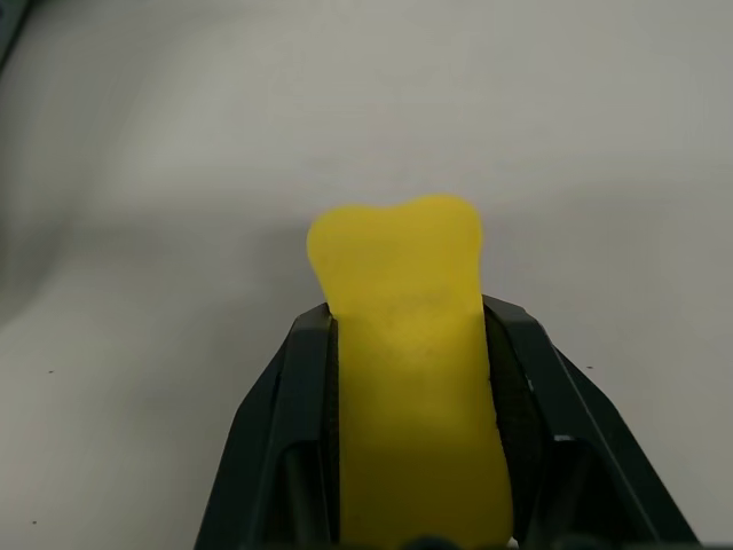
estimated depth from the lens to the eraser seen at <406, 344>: 83 mm
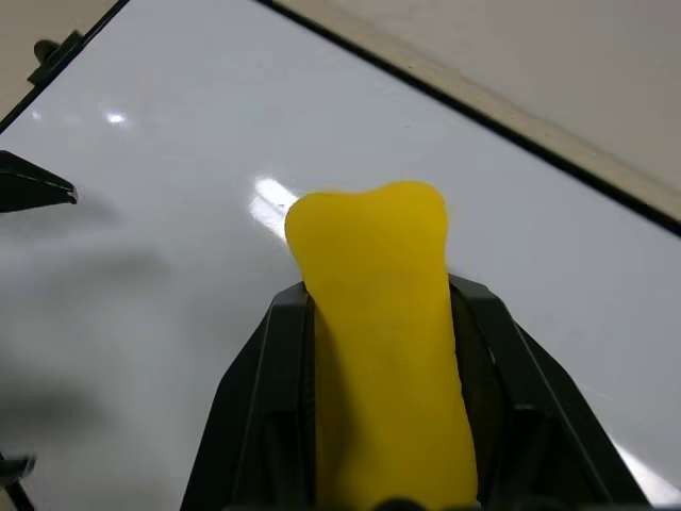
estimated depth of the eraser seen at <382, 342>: 80 mm
